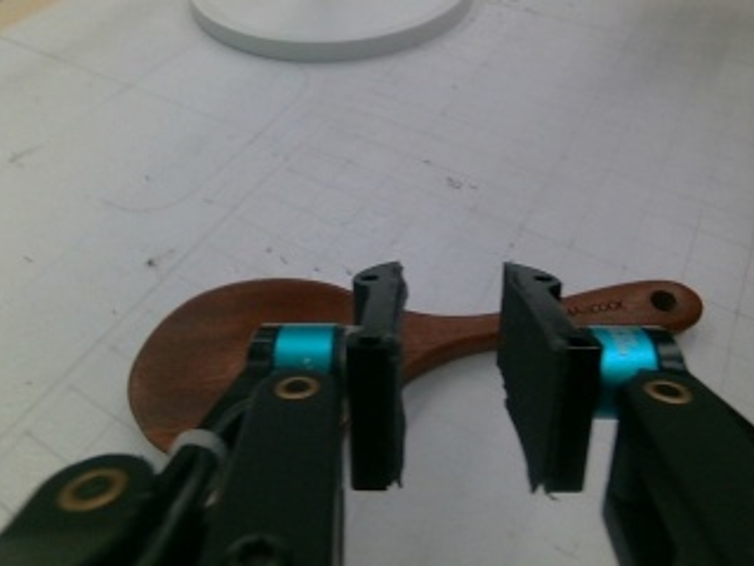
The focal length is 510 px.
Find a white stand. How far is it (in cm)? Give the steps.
Position in the image: (298, 29)
Edge pixels: (206, 30), (446, 30)
Size in pixels = 446 - 206 = 240 px
Real size: about 15.9 cm
Depth = focal length * real size / size in pixels = 510 * 15.9 / 240 = 33.8 cm
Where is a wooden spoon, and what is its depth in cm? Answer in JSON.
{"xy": [189, 359], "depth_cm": 18.6}
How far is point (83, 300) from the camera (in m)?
0.216
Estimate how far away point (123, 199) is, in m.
0.251
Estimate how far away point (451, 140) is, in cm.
27.5
